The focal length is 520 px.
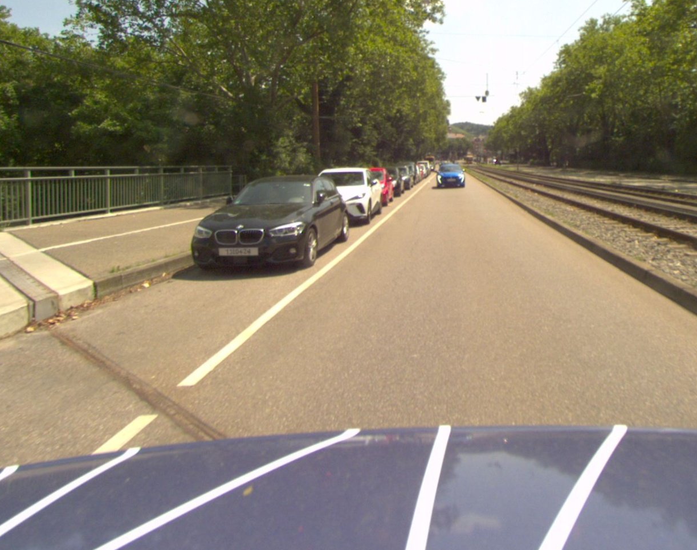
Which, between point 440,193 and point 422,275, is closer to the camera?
point 422,275

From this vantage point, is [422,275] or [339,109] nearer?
[422,275]

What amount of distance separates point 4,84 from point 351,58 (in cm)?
1389

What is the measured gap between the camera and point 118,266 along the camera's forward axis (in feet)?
28.8

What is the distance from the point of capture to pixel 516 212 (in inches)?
618

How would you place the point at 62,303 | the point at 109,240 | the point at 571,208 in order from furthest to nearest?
1. the point at 571,208
2. the point at 109,240
3. the point at 62,303

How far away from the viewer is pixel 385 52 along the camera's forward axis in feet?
83.3

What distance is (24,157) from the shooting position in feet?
72.2

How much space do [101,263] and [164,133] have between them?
10.2 m

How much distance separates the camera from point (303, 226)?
8.22m

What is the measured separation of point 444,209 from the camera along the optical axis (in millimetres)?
18359

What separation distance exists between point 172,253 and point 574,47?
59.3 metres

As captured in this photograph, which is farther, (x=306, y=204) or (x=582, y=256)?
(x=306, y=204)

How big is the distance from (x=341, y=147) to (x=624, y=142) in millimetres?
36297

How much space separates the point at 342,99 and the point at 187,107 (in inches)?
623

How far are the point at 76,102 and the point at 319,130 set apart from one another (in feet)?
54.6

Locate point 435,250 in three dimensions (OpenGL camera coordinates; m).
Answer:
(1.74, 0.47, -10.11)

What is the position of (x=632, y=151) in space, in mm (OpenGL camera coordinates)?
(32977, 13666, -53936)

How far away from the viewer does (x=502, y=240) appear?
34.9 feet

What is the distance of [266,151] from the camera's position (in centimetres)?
2677

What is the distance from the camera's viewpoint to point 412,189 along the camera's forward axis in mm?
31355

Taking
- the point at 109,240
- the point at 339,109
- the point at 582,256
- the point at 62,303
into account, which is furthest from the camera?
the point at 339,109

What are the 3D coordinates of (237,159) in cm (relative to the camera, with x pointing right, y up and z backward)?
(-474, 522, -2400)
